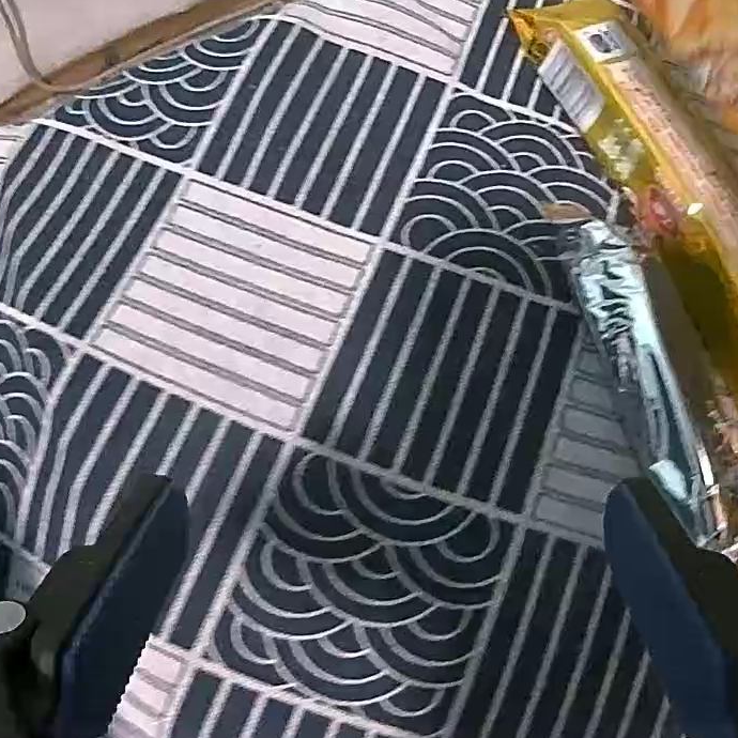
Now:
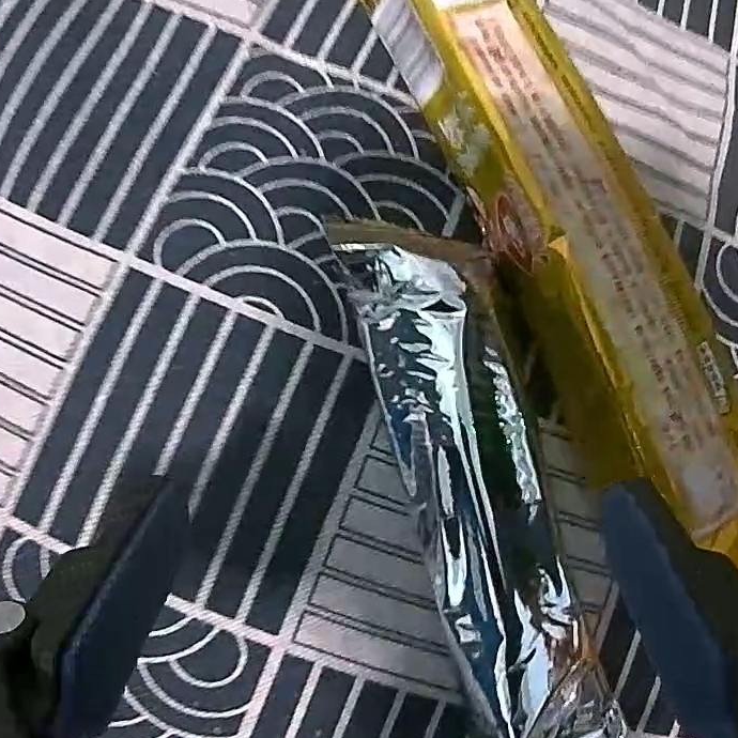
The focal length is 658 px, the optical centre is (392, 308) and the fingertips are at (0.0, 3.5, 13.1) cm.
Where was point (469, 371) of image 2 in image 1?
[651, 302]
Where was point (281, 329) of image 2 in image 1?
[505, 290]
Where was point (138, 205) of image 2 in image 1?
[385, 204]
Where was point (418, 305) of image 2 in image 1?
[611, 256]
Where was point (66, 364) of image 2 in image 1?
[341, 319]
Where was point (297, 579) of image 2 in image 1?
[532, 469]
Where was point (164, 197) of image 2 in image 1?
[404, 198]
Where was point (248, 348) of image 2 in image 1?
[482, 304]
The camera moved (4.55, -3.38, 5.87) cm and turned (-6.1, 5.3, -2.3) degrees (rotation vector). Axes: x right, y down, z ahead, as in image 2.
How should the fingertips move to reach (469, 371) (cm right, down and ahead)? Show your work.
In image 1: (651, 302)
Lens distortion: small
With the camera's turn undone = (651, 302) rotated by (6.1, -5.3, 2.3) degrees = (586, 242)
Parallax in y = 242 - 371 = -129 px
Pixels from centre = 242 - 308 = -66 px
Depth = (focal length · move down - pixels from centre · move ahead) / parallax = (658 · (-3.38) - (-66) · 5.87) / (-129) = (-2224.04 - (-387.42)) / (-129) = -1836.62 / (-129) = 14.2 cm
Right of the camera = (x - centre x) · depth / focal length = (469 - 392) · 14.2 / 658 = 1.7 cm
Down from the camera = (y - centre y) · depth / focal length = (371 - 308) · 14.2 / 658 = 1.4 cm
From the fingertips = (right, down, depth) - fingertips = (1.7, 1.4, 14.2) - (0.0, 3.5, 13.1) = (1.7, -2.1, 1.1) cm
Between the fingers? no
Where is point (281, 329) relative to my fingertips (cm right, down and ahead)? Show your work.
In image 1: (505, 290)
Lens distortion: small
With the camera's turn undone = (505, 290) rotated by (6.1, -5.3, 2.3) degrees = (446, 223)
Parallax in x = 446 - 281 = 165 px
Pixels from centre = 446 - 392 = 54 px
Depth = (focal length · move right - pixels from centre · move ahead) / parallax = (658 · 4.55 - 54 · 5.87) / 165 = (2993.9 - 316.98) / 165 = 2676.92 / 165 = 16.2 cm
Right of the camera = (x - centre x) · depth / focal length = (281 - 392) · 16.2 / 658 = -2.7 cm
Down from the camera = (y - centre y) · depth / focal length = (329 - 308) · 16.2 / 658 = 0.5 cm
From the fingertips = (right, down, depth) - fingertips = (-2.7, 0.5, 16.2) - (0.0, 3.5, 13.1) = (-2.7, -3.0, 3.1) cm
Between the fingers? no
